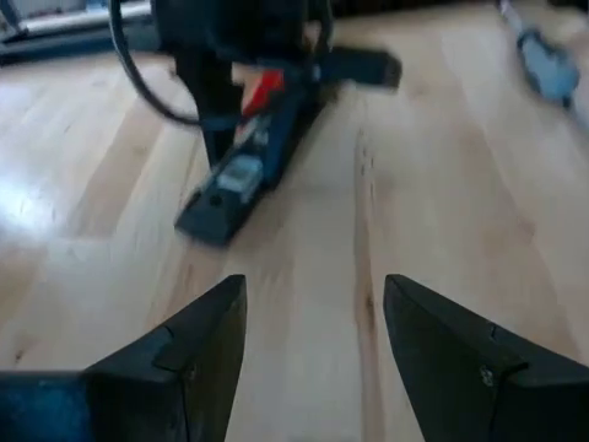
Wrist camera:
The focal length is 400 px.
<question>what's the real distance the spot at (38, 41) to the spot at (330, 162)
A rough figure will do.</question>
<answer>49 centimeters</answer>
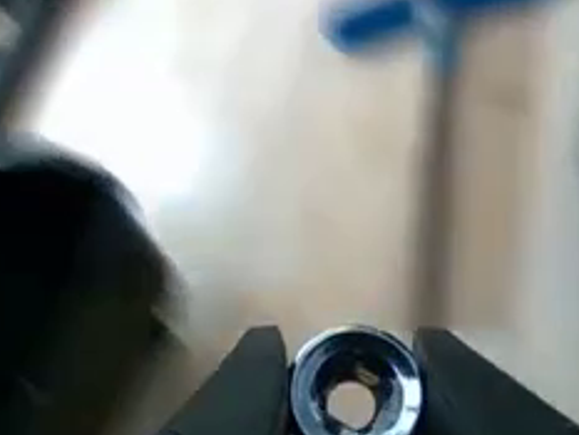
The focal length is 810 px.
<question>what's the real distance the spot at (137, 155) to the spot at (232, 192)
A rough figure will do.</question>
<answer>8 centimeters</answer>
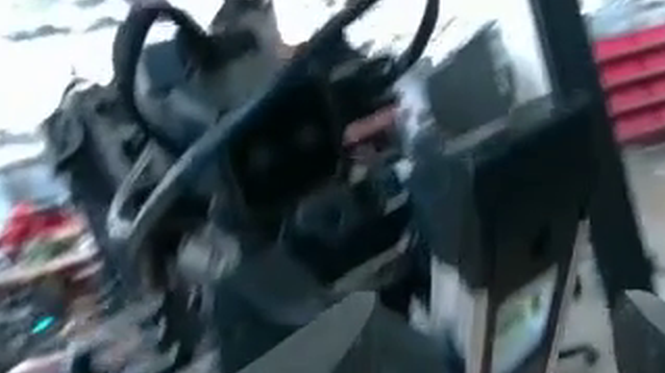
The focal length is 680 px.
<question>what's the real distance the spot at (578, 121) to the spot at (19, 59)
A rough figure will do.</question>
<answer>499 centimeters</answer>
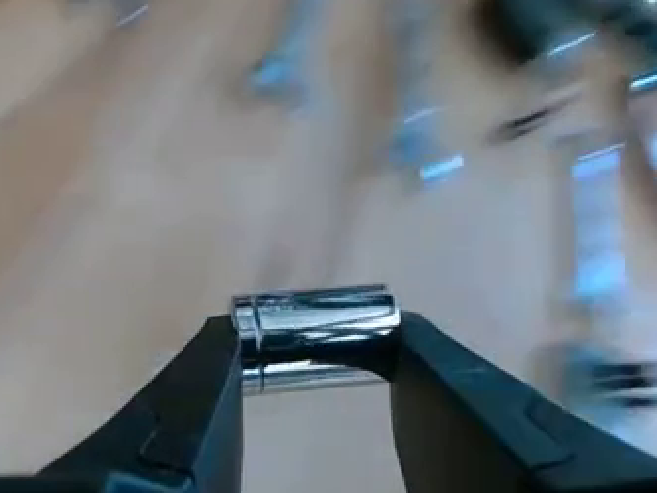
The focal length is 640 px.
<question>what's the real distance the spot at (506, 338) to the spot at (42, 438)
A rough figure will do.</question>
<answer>20 centimeters</answer>
